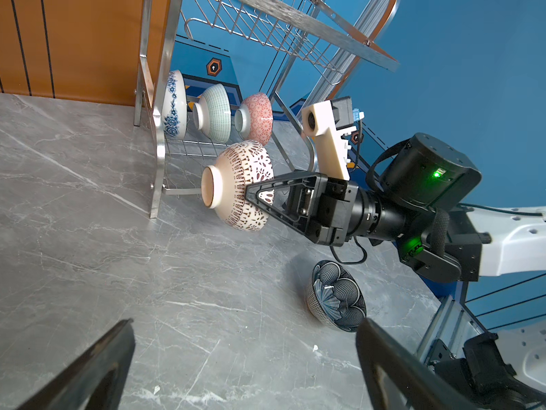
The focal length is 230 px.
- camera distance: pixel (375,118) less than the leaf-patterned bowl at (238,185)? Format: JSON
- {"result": false}
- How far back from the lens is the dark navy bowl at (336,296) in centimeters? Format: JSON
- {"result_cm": 46.0}
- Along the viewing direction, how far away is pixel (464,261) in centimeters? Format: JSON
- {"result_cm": 28.1}
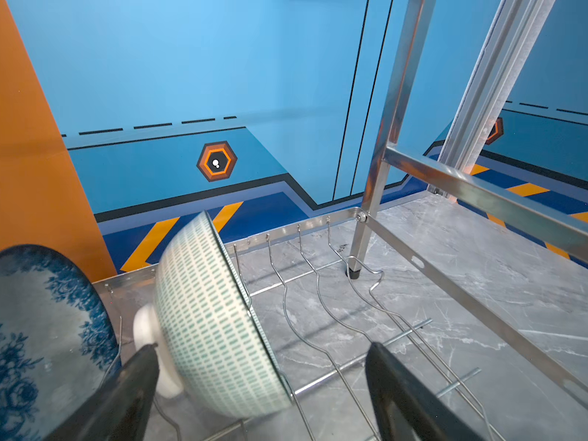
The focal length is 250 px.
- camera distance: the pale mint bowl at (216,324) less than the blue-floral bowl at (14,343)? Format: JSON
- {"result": true}
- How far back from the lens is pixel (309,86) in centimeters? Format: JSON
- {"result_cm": 29.5}
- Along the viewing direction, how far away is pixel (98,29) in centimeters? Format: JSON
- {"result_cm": 17.2}
